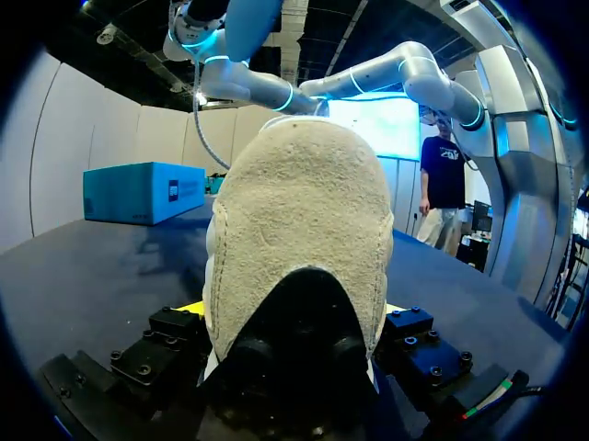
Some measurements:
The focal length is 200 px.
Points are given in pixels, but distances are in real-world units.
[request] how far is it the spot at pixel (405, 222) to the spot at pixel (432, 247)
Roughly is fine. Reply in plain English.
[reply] Somewhere around 211 cm.
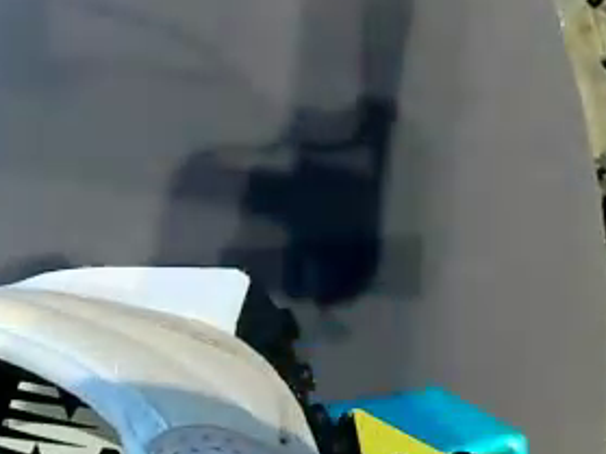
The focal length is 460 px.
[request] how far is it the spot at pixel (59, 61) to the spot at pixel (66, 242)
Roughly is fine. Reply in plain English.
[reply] Somewhere around 18 cm.
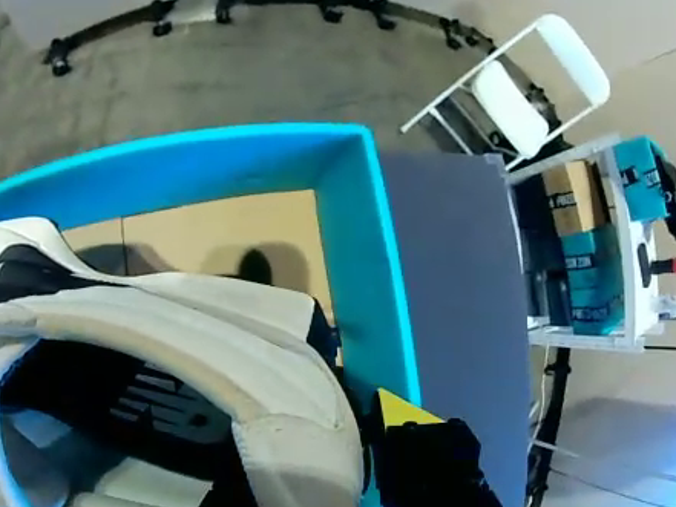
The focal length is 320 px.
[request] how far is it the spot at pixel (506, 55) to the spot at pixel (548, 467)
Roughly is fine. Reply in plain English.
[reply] Somewhere around 267 cm.
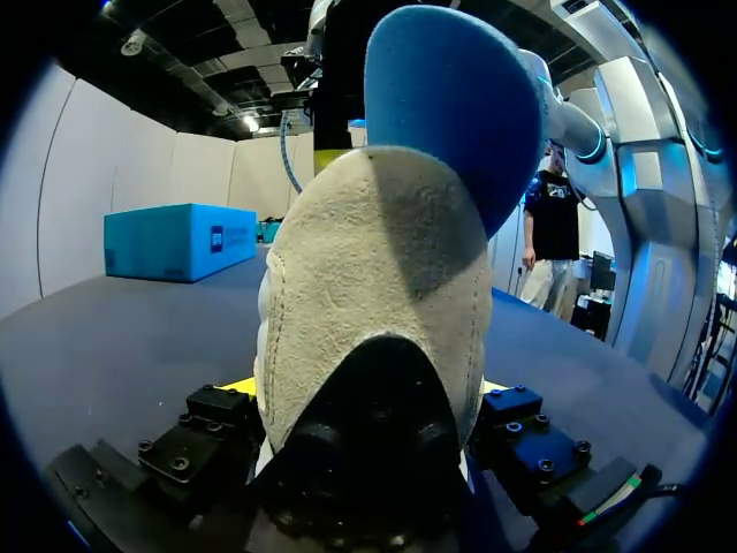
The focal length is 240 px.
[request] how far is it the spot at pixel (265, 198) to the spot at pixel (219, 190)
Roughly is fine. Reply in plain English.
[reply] Somewhere around 59 cm.
